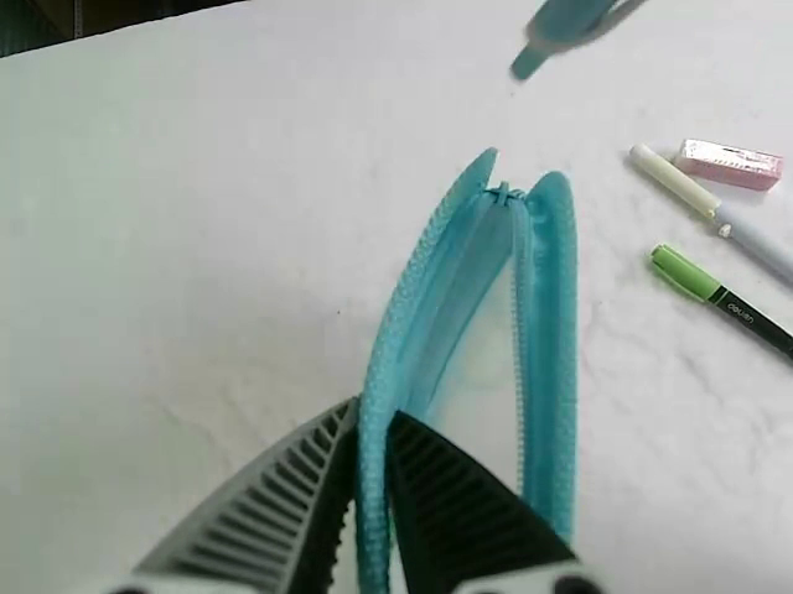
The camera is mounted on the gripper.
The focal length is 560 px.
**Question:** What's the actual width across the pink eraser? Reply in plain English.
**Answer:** The breadth of the pink eraser is about 2.4cm.

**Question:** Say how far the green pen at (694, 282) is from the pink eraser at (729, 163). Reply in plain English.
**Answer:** A straight line from the green pen at (694, 282) to the pink eraser would be 8.4cm long.

